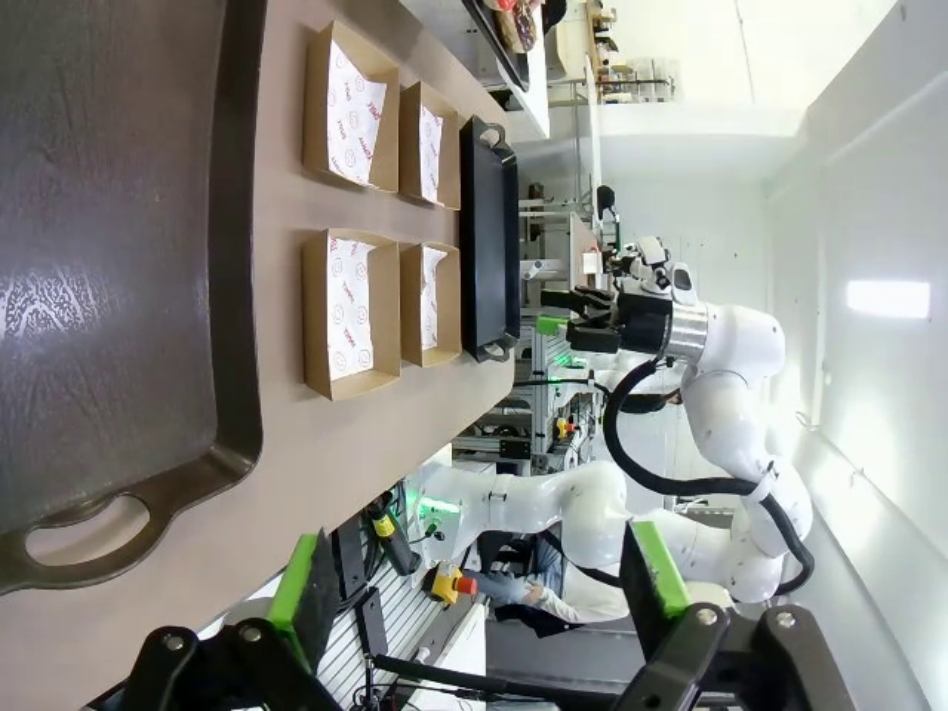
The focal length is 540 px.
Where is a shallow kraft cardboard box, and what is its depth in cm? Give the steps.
Pixel: (382, 258)
Edges: (350, 230), (352, 395)
Apparent size = √((352 - 350)² + (395 - 230)²) = 165 px
Physical size ≈ 15.7 cm
Depth = focal length × physical size / apparent size = 540 × 15.7 / 165 = 51.4 cm
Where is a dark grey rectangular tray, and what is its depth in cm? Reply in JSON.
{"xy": [129, 396], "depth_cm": 26.4}
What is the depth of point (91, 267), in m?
0.234
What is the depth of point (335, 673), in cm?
73.2
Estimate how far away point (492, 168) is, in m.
0.929
